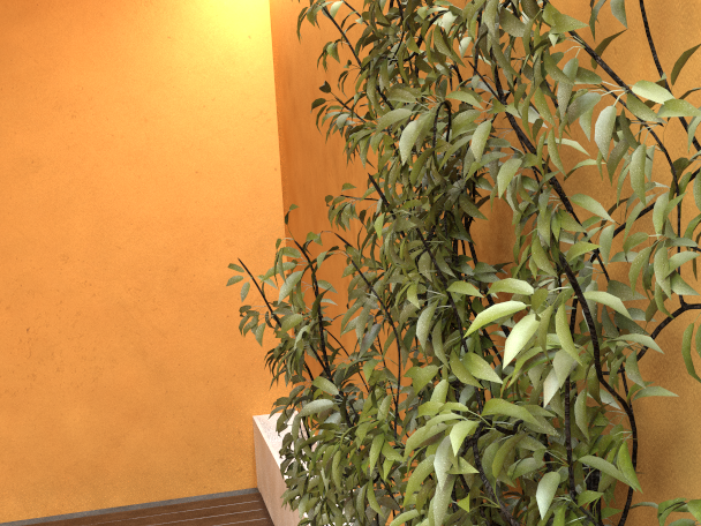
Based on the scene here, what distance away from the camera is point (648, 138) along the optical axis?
1.69 m

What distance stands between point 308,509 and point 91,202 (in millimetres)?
3417

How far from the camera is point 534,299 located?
116 centimetres

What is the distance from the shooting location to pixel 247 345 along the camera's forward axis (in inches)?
223

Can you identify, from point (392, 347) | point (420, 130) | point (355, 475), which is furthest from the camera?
point (392, 347)

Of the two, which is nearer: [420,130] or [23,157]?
[420,130]

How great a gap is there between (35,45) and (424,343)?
4340 millimetres

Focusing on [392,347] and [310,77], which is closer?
[392,347]

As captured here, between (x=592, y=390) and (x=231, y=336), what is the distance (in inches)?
164

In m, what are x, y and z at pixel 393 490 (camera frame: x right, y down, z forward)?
(0.11, 0.57, 2.61)

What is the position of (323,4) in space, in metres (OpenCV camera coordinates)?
(-0.08, -0.72, 2.82)

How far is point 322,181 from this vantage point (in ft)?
14.7

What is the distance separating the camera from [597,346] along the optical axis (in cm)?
122

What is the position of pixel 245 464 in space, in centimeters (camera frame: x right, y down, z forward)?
(-58, 111, 572)

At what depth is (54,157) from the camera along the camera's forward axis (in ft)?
17.5

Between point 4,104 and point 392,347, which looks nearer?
point 392,347

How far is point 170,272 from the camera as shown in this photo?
5.52 m

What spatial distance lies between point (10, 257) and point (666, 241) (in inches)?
181

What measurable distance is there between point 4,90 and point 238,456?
91.3 inches

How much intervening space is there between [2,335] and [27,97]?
124cm

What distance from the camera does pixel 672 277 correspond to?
121 centimetres

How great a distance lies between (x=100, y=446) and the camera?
554 centimetres

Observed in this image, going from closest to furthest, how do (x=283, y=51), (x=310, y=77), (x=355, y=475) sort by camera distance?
(x=355, y=475) < (x=310, y=77) < (x=283, y=51)
